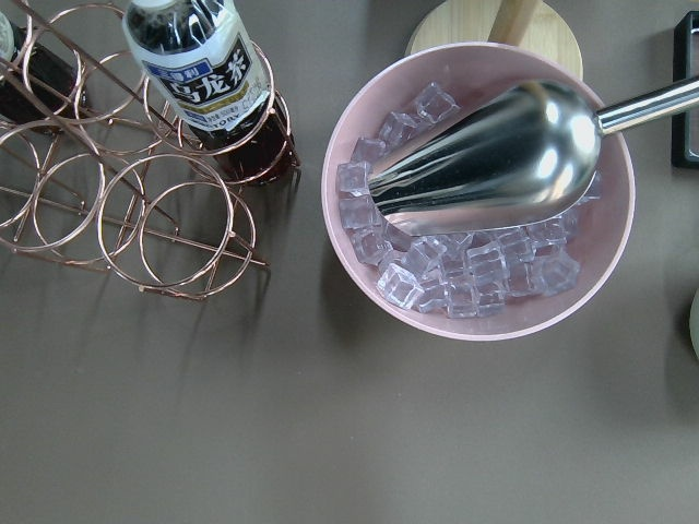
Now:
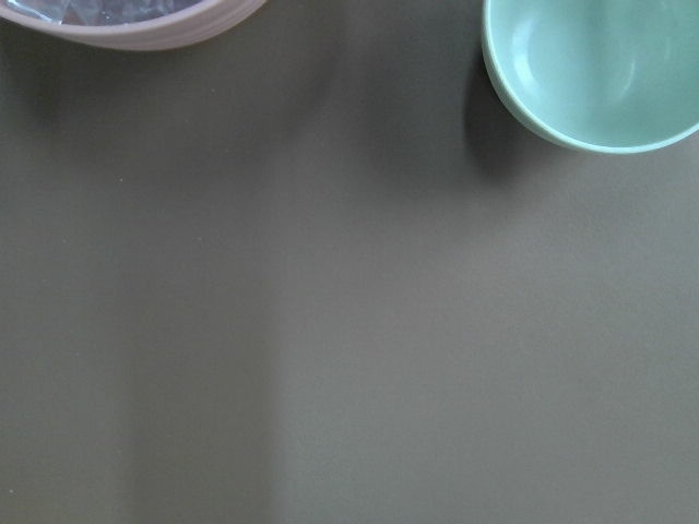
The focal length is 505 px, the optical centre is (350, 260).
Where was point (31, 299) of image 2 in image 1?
[323, 480]
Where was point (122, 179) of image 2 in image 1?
[402, 394]
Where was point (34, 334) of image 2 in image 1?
[322, 509]
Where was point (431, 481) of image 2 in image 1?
out of view
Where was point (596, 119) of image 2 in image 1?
out of view
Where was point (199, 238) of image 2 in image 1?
[456, 445]
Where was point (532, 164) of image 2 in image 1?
out of view
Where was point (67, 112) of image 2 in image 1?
[365, 341]
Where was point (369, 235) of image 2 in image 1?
[589, 456]
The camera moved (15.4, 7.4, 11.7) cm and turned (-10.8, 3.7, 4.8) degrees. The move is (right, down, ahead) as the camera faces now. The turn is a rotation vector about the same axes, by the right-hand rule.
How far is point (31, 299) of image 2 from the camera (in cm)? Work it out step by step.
Match in image 1: (323, 480)
Lens distortion: small
With the camera's turn undone = (323, 480) rotated by (10.8, -3.7, -4.8) degrees = (306, 378)
Shift in x = 306 − 31 = 275 px
Pixels from centre = 306 − 350 = -44 px
Depth = (focal length × move right − pixels from centre × move ahead) ÷ shift = (505 × 15.4 − (-44) × 11.7) ÷ 275 = (7777 − (-514.8)) ÷ 275 = 8291.8 ÷ 275 = 30.2 cm
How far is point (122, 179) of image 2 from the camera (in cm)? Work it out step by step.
Match in image 1: (402, 394)
Lens distortion: small
With the camera's turn undone = (402, 394) rotated by (10.8, -3.7, -4.8) degrees = (375, 292)
Shift in x = 375 − 122 = 253 px
Pixels from centre = 375 − 350 = 25 px
Depth = (focal length × move right − pixels from centre × move ahead) ÷ shift = (505 × 15.4 − 25 × 11.7) ÷ 253 = (7777 − 292.5) ÷ 253 = 7484.5 ÷ 253 = 29.6 cm
